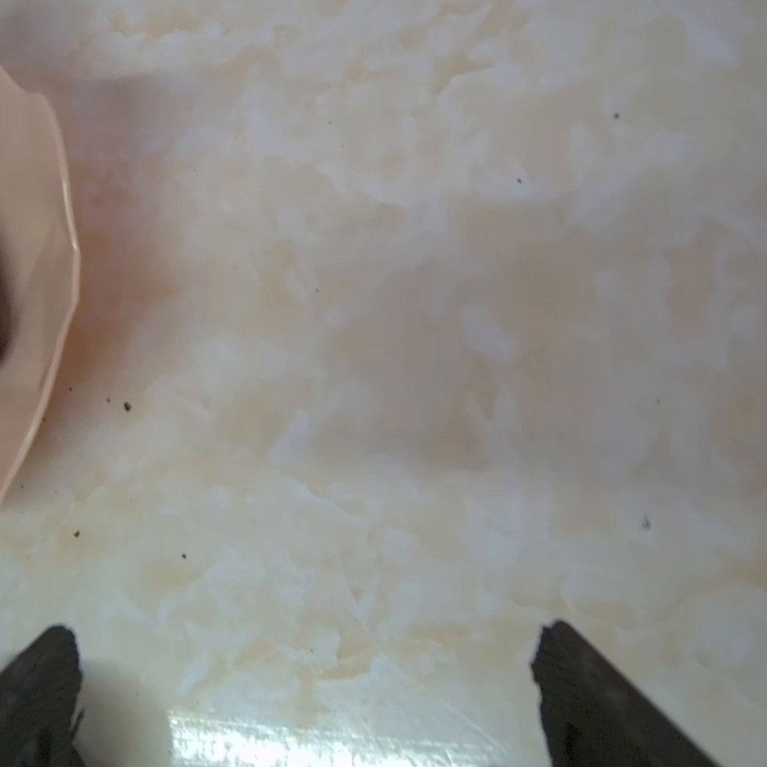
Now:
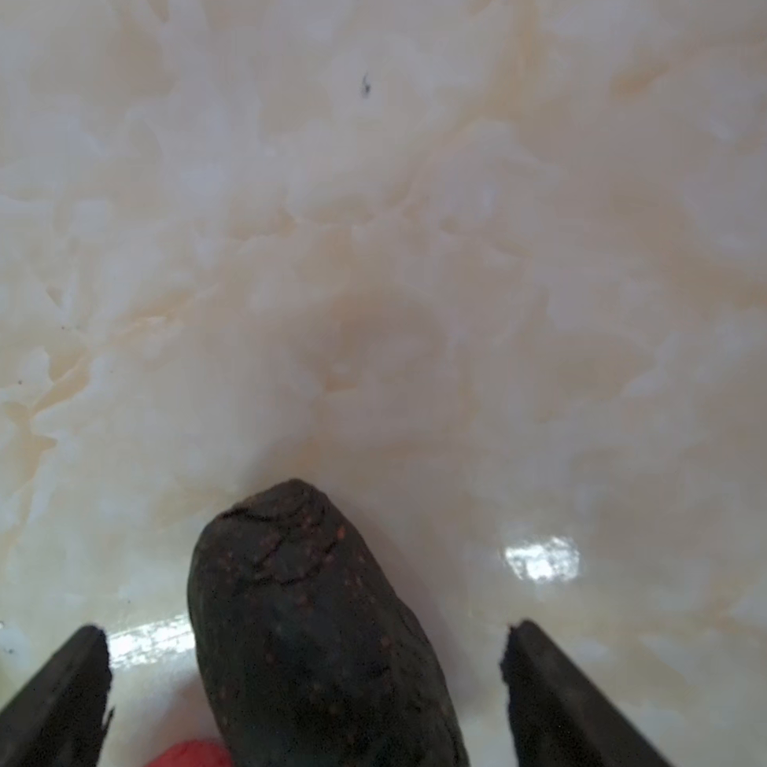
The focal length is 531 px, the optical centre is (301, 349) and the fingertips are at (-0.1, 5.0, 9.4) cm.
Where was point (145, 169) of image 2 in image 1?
[450, 522]
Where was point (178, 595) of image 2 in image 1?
out of view
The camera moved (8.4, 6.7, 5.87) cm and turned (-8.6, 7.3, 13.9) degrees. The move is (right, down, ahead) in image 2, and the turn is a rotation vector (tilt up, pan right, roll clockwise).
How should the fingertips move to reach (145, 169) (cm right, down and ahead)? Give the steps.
In image 1: (450, 522)
Lens distortion: small
Corrected for the turn = (450, 522) rotated by (8.6, -7.3, -13.9) degrees = (402, 404)
Parallax in x = 402 − 145 = 257 px
Pixels from centre = 402 − 301 = 101 px
Depth = (focal length × move right − pixels from centre × move ahead) ÷ parallax = (531 × 8.4 − 101 × 5.87) ÷ 257 = (4460.4 − 592.87) ÷ 257 = 3867.53 ÷ 257 = 15.0 cm
Right of the camera ≈ -4.4 cm
Down from the camera ≈ -4.8 cm
Offset = (right, down, depth) − fingertips = (-4.4, -4.8, 15.0) − (-0.1, 5.0, 9.4) = (-4.3, -9.8, 5.6) cm
Between the fingers? no
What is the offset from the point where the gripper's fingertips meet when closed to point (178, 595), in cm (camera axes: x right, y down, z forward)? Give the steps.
In image 1: out of view, so can't triangulate
Estimated depth ≈ 15.4 cm
Right of the camera ≈ -3.6 cm
Down from the camera ≈ 6.7 cm
Offset = (right, down, depth) − fingertips = (-3.6, 6.7, 15.4) − (-0.1, 5.0, 9.4) = (-3.5, 1.7, 6.0) cm
Between the fingers? no
